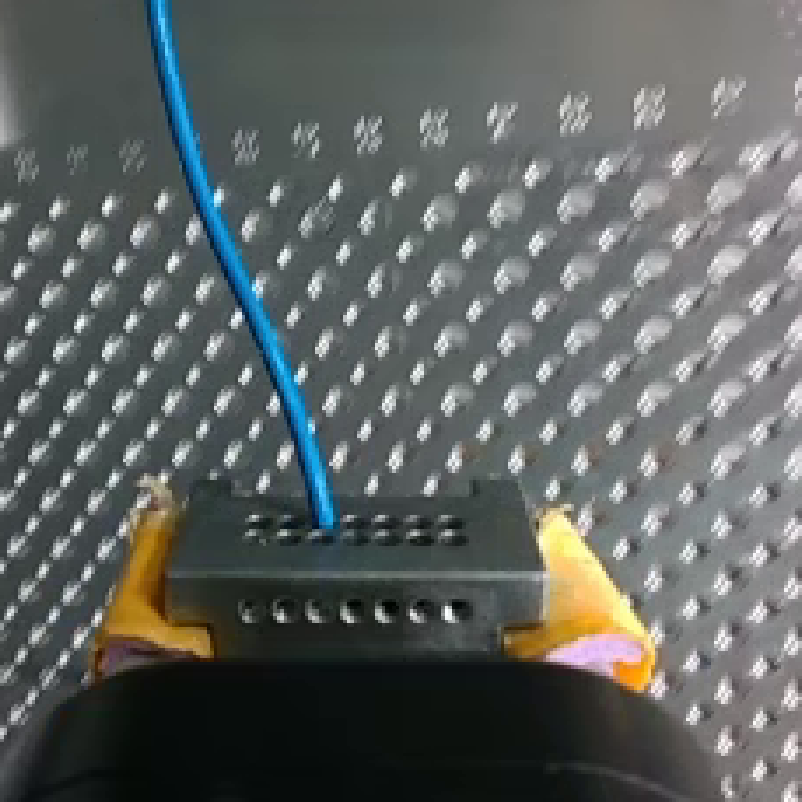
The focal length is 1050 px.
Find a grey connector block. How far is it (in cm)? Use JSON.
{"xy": [408, 583], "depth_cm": 11.0}
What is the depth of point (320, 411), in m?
0.350
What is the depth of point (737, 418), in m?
0.308
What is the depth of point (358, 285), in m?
0.330
